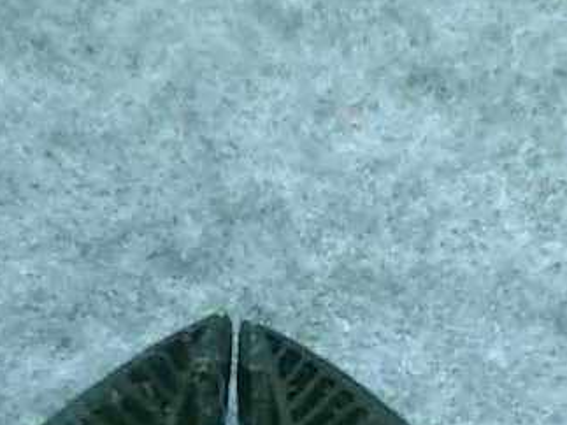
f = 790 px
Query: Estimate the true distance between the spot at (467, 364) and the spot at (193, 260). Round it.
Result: 5 cm
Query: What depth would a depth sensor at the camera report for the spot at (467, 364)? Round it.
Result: 14 cm
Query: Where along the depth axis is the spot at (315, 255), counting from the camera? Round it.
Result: 14 cm
